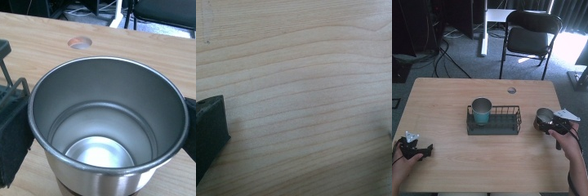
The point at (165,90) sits 10 cm from the camera.
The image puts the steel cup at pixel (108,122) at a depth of 14 cm.
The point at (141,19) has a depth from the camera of 92 cm.
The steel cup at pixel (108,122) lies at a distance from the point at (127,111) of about 2 cm.
